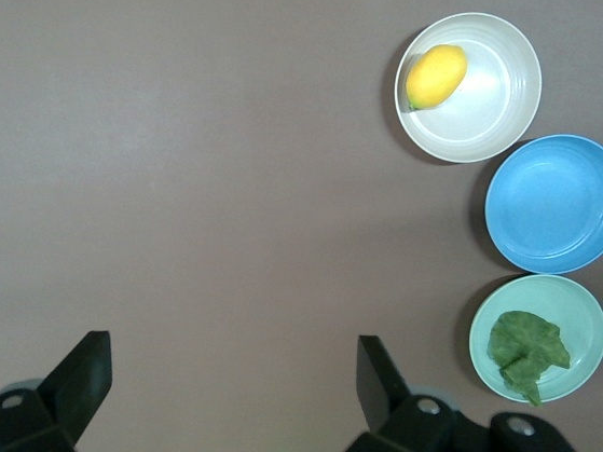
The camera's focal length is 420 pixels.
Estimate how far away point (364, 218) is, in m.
0.609
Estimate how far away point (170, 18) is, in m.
0.575
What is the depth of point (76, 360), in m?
0.126
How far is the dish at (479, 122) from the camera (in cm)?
55.9
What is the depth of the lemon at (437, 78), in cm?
54.5
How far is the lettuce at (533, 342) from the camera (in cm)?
62.1
